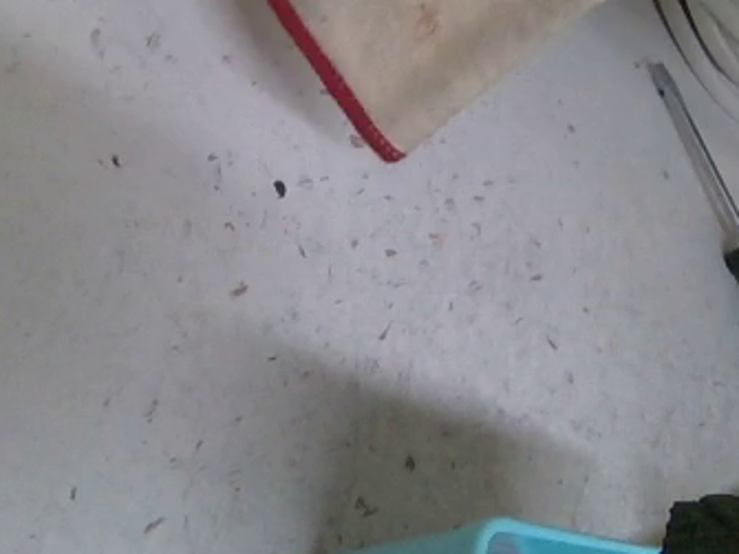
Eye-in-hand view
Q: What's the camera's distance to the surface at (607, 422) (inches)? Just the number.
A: 13.8
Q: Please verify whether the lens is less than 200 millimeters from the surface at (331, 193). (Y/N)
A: N
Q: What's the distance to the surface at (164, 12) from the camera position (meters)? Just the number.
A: 0.263
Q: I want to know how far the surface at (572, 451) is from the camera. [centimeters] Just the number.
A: 33.2
